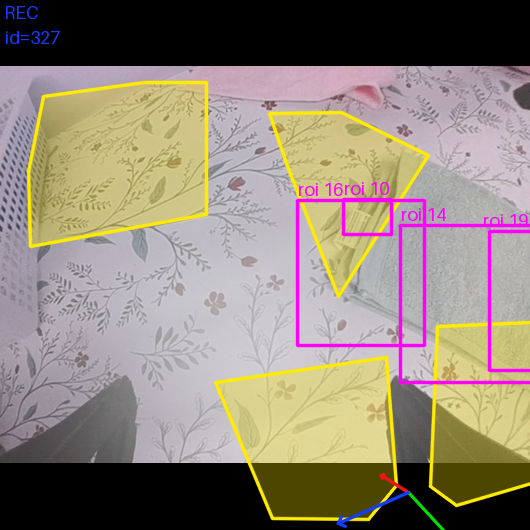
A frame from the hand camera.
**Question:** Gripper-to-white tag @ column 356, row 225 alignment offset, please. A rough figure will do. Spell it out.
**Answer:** right: seventy-two millimetres and up: six millimetres

